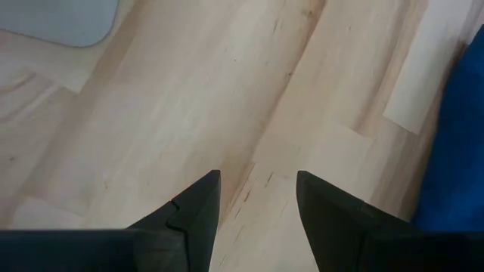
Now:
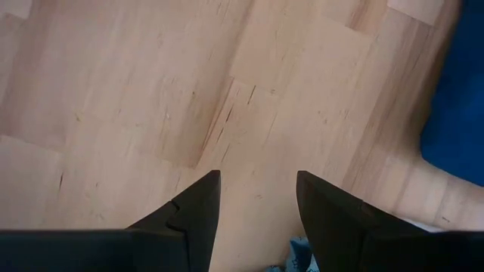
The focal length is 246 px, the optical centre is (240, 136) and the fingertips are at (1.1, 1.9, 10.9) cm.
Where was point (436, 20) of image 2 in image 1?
[420, 131]
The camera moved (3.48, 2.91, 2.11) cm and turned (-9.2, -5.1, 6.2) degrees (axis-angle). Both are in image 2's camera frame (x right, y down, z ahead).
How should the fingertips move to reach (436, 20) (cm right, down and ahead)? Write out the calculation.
In image 1: (420, 131)
Lens distortion: small
With the camera's turn undone = (420, 131) rotated by (9.2, 5.1, -6.2) degrees = (457, 66)
Shift in y = 66 - 20 = 46 px
Pixels from centre = 66 - 136 = -70 px
Depth = (focal length × move down - pixels from centre × move ahead) / shift = (246 × 2.91 - (-70) × 2.11) / 46 = (715.86 - (-147.7)) / 46 = 863.56 / 46 = 18.8 cm
Right of the camera ≈ 15.3 cm
Down from the camera ≈ -9.0 cm
From the fingertips = (right, down, depth) - fingertips = (15.3, -9.0, 18.8) - (1.1, 1.9, 10.9) = (14.2, -10.9, 7.9) cm
Is that point where the fingertips would close? no
